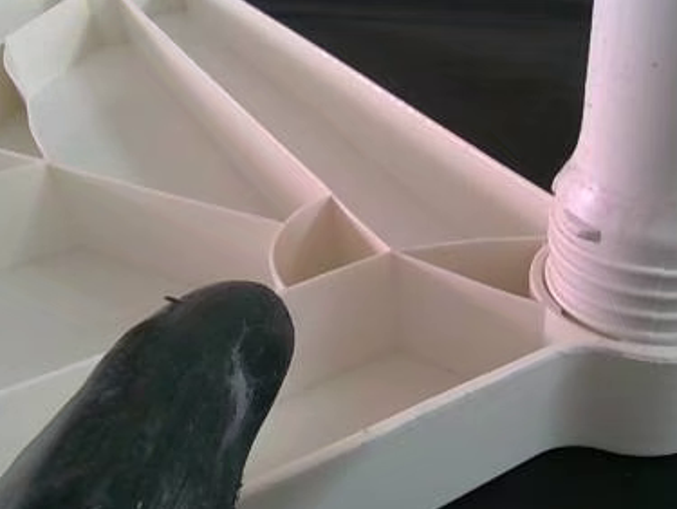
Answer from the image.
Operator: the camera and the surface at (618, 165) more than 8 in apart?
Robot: no
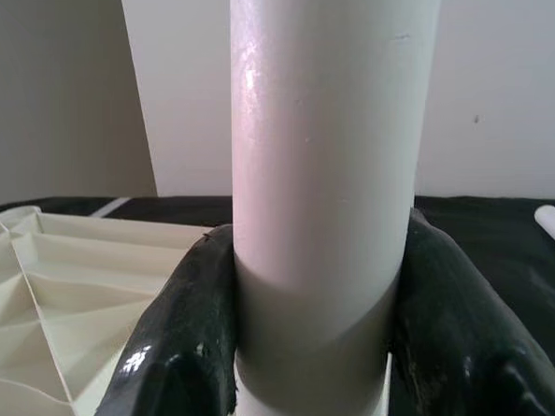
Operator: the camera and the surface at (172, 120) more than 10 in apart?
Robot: yes
